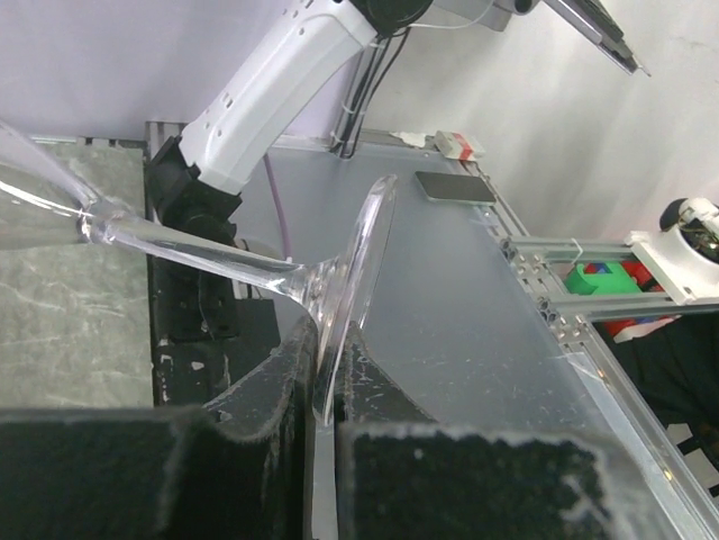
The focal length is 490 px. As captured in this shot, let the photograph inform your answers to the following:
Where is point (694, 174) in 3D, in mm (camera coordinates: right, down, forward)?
(1213, -343, 1758)

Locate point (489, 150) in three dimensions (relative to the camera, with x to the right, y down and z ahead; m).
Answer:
(0.325, -0.299, 1.219)

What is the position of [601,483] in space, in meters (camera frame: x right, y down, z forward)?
(0.016, 0.014, 0.032)

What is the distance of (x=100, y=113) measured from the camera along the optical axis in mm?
667

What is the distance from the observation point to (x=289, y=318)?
1.774ft

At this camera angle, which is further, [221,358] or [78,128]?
[78,128]

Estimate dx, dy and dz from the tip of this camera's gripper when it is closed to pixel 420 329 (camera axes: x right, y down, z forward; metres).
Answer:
(0.083, 0.053, 0.442)

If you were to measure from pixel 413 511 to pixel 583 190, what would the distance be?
1.68m

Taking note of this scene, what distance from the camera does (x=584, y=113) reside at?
1.27 meters

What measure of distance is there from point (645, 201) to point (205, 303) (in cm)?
176.1

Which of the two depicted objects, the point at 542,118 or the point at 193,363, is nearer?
the point at 193,363

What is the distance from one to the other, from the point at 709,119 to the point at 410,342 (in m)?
1.53

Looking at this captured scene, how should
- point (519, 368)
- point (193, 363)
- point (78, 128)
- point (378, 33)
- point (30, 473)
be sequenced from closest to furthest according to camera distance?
point (30, 473)
point (378, 33)
point (193, 363)
point (519, 368)
point (78, 128)

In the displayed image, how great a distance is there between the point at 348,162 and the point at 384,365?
383 millimetres

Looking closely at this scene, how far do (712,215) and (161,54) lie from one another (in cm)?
87.4

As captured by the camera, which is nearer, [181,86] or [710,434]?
[181,86]

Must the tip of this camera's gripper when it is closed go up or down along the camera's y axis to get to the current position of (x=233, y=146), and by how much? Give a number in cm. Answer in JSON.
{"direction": "up", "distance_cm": 12.5}

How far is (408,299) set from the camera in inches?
24.35

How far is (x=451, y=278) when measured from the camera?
26.49 inches

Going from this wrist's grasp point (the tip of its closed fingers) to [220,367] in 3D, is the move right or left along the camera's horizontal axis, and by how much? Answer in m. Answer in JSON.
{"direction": "left", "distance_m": 0.128}

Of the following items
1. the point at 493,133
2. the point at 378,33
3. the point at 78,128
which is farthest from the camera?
the point at 493,133

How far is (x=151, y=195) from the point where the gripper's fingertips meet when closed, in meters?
0.37

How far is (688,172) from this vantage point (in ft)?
5.67

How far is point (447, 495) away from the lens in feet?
0.10

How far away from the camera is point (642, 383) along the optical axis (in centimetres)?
89.2

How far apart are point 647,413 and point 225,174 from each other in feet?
1.92

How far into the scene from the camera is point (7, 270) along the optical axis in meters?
0.48
